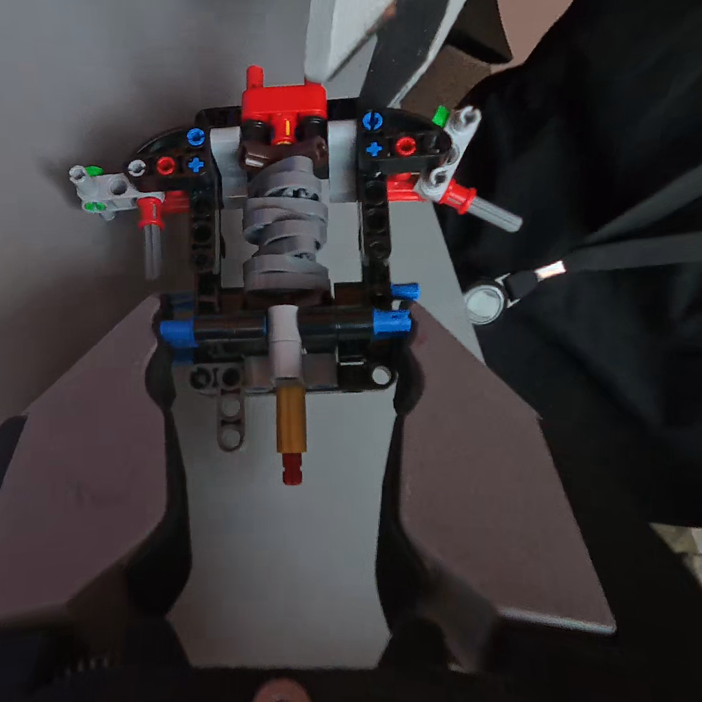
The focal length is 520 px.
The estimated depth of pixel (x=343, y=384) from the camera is 130 millimetres.
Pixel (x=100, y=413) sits 86 millimetres from the camera.
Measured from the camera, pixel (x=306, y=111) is 138 millimetres away.
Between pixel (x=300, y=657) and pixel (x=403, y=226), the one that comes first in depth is pixel (x=300, y=657).
